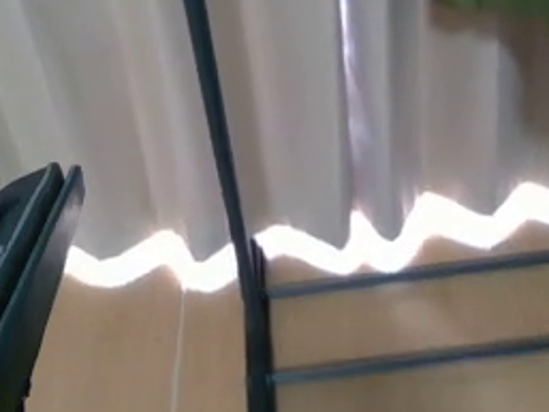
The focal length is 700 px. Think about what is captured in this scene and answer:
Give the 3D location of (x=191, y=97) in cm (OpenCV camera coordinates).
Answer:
(-11.8, -15.4, 97.9)

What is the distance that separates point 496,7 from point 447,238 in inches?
16.08

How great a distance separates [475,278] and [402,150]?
0.752 feet

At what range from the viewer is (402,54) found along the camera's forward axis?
0.950 metres

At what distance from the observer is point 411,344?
98.6cm

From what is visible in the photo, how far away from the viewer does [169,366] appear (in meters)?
1.014

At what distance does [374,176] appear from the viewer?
3.446ft

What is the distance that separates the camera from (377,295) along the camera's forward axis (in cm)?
106.5

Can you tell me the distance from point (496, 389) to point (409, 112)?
1.329 feet

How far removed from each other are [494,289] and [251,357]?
0.383 meters

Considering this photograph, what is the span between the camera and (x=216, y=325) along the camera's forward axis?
1062 mm

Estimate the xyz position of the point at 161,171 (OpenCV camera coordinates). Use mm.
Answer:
(-180, -55, 1095)

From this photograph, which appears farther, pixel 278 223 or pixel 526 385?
pixel 278 223

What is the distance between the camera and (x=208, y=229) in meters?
1.126

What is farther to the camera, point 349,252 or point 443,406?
point 349,252

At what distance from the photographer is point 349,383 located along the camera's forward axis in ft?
3.122

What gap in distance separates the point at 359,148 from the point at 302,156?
8.9 centimetres

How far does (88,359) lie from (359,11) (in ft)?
2.087

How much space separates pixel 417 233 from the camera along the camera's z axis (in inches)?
44.63

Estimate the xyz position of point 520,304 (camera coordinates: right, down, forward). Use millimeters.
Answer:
(359, 144, 1014)
